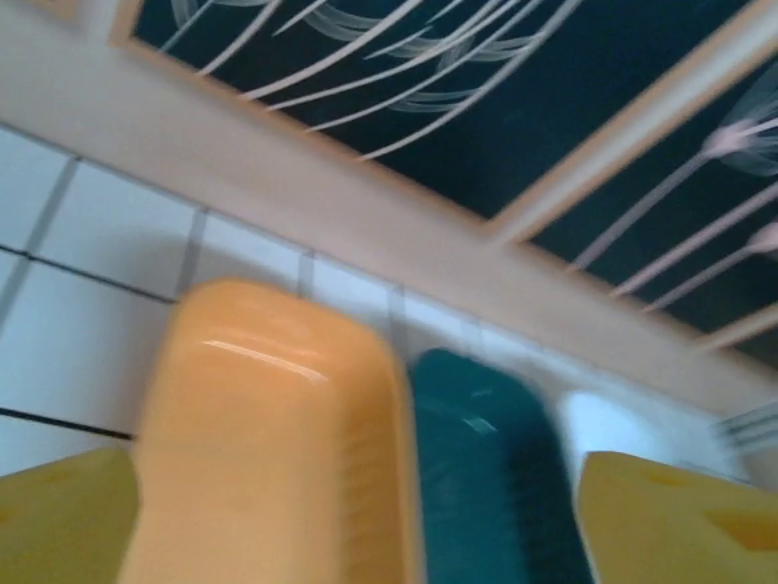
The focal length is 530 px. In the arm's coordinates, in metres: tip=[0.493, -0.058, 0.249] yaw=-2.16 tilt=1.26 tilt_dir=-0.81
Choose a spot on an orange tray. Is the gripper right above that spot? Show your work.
Orange tray: at (272, 454)
Where the gripper would land: below the image
Offset right in the image ≈ 0.093 m
Offset up in the image ≈ 0.111 m
Image right, in the arm's axes = (cos(yaw), sin(yaw)) = (cos(-2.16), sin(-2.16)) = (-0.556, -0.831)
Image up, in the arm's axes = (-sin(yaw), cos(yaw)) = (0.831, -0.556)
Move = offset right · image right + offset up · image up = 0.093 · (-0.556, -0.831) + 0.111 · (0.831, -0.556) = (0.041, -0.139) m
Goal = tip + move = (0.493, -0.058) + (0.041, -0.139) = (0.534, -0.197) m
Distance to move = √(0.041² + (-0.139)²) = 0.145 m
Lined up (within 0.02 m)? 0.145 ≥ 0.02, so no
